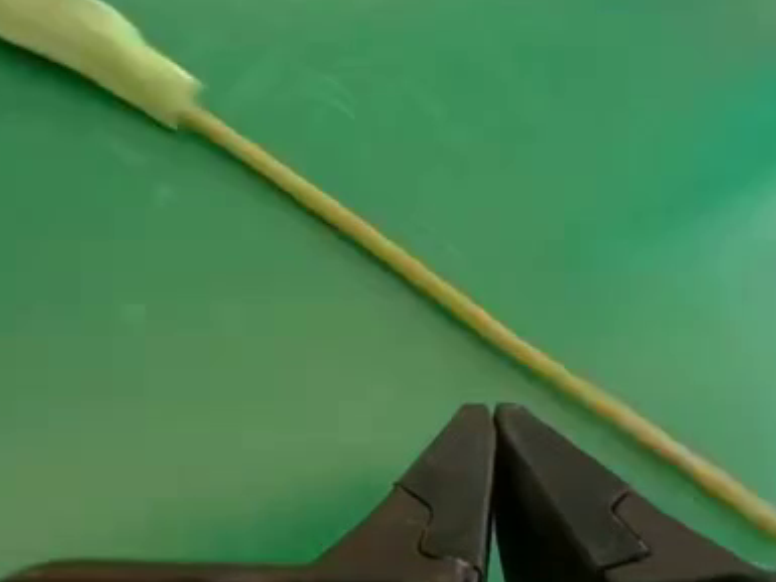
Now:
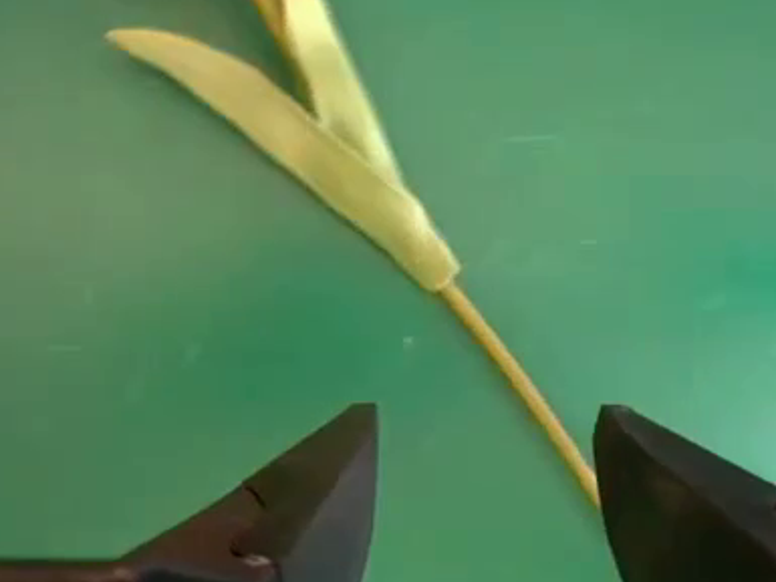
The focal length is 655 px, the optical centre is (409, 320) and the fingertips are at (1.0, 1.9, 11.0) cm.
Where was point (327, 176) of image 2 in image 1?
out of view
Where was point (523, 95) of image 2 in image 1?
out of view
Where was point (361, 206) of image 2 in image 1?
[32, 19]
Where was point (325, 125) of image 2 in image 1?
out of view
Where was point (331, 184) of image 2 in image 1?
out of view
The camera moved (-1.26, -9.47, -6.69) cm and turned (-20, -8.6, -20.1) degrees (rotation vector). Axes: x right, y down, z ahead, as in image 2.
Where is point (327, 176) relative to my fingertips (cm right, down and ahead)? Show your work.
In image 1: out of view, so can't triangulate
Depth by eye ≈ 17.3 cm
Right of the camera = (x − centre x) × depth ÷ focal length = (327 − 409) × 17.3 ÷ 655 = -2.2 cm
Down from the camera = (y − centre y) × depth ÷ focal length = (176 − 320) × 17.3 ÷ 655 = -3.8 cm
Offset = (right, down, depth) − fingertips = (-2.2, -3.8, 17.3) − (1.0, 1.9, 11.0) = (-3.2, -5.7, 6.3) cm
If I closed now, would that point be between the fingertips? no
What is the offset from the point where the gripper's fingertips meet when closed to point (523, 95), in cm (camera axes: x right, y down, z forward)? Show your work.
In image 1: out of view, so can't triangulate
Depth by eye ≈ 19.0 cm
Right of the camera = (x − centre x) × depth ÷ focal length = (523 − 409) × 19.0 ÷ 655 = 3.3 cm
Down from the camera = (y − centre y) × depth ÷ focal length = (95 − 320) × 19.0 ÷ 655 = -6.5 cm
Offset = (right, down, depth) − fingertips = (3.3, -6.5, 19.0) − (1.0, 1.9, 11.0) = (2.3, -8.4, 8.0) cm
If I closed now, would that point be between the fingertips? no
